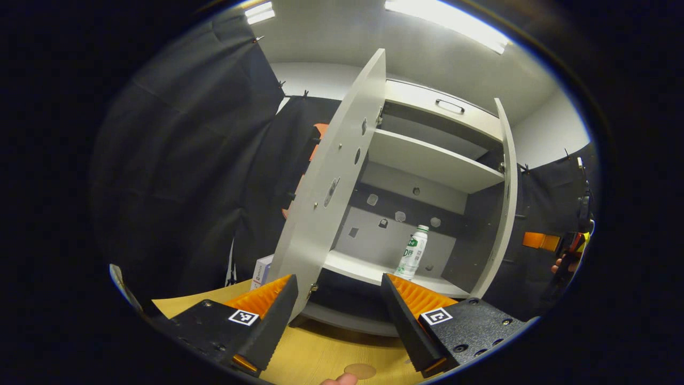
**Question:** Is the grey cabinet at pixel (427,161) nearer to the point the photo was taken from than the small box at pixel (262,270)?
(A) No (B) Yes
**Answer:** A

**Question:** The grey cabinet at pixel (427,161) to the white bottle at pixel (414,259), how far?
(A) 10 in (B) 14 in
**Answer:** B

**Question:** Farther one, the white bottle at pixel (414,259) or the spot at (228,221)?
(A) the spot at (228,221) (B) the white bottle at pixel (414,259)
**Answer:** A

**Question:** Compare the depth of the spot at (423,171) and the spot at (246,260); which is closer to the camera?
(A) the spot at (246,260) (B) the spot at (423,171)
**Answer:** B

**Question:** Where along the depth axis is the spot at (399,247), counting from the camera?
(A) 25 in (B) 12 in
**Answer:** A

